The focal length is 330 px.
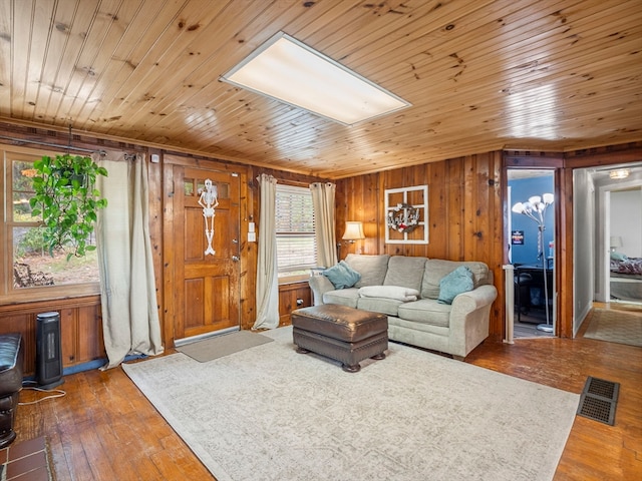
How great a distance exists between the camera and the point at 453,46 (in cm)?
181

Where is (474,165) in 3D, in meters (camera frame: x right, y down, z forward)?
(2.00, -0.97, 4.24)

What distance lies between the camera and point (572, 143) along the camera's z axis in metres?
3.83

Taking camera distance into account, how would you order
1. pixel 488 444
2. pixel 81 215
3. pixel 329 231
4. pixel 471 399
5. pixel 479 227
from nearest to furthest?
1. pixel 488 444
2. pixel 471 399
3. pixel 81 215
4. pixel 479 227
5. pixel 329 231

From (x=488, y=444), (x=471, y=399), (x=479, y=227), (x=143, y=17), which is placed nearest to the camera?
(x=143, y=17)

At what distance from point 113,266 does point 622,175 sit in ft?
25.4

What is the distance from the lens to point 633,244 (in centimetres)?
738

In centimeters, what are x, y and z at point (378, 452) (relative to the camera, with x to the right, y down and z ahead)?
(34, 125, 191)

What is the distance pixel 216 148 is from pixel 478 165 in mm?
3333

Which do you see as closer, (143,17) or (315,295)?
(143,17)

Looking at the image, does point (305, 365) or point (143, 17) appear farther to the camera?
point (305, 365)

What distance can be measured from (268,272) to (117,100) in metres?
2.80

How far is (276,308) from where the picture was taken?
4.73 m

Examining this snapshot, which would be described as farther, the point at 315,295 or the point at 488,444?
the point at 315,295

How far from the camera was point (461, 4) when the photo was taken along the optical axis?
4.86 ft

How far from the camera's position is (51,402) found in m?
2.60

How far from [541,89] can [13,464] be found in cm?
413

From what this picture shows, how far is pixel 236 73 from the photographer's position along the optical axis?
212 cm

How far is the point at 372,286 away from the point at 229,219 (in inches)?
85.0

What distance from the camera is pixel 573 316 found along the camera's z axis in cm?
413

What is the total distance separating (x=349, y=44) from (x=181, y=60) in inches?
39.5

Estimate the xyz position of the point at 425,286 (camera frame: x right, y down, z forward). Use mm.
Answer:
(1351, 588, 4199)

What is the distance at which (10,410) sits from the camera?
211cm
